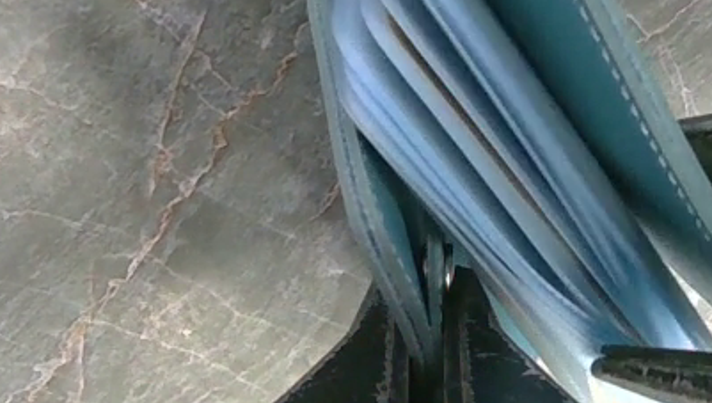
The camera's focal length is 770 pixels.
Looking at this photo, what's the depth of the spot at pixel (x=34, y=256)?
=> Maybe 0.15 metres.
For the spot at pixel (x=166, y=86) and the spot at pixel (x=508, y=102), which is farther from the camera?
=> The more distant is the spot at pixel (x=166, y=86).
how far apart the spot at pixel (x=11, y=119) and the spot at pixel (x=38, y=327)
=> Around 0.04 metres, point to point.
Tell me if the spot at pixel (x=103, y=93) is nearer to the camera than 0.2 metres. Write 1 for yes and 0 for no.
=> 1
